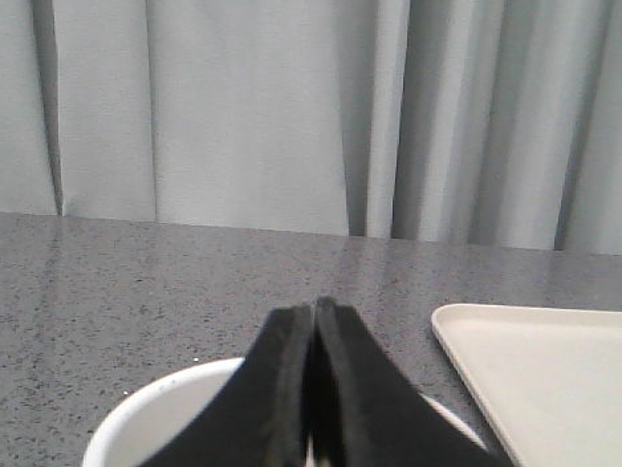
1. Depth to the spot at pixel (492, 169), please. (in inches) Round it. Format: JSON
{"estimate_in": 27}
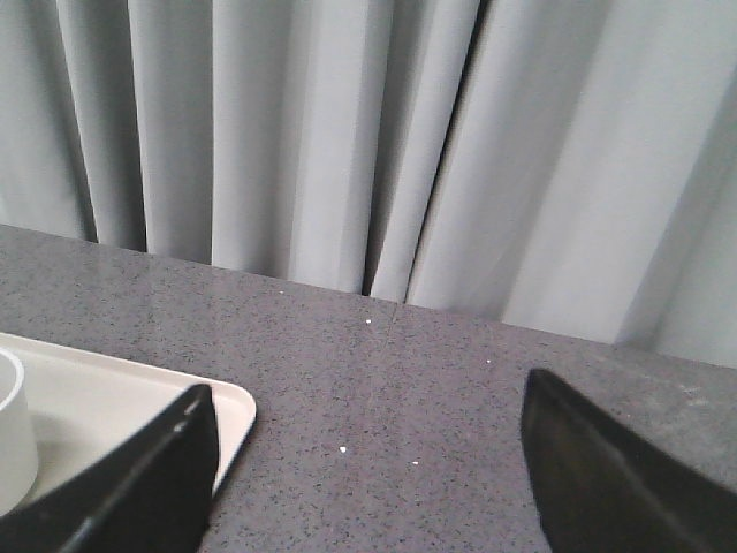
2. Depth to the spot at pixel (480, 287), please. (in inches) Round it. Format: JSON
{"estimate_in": 26}
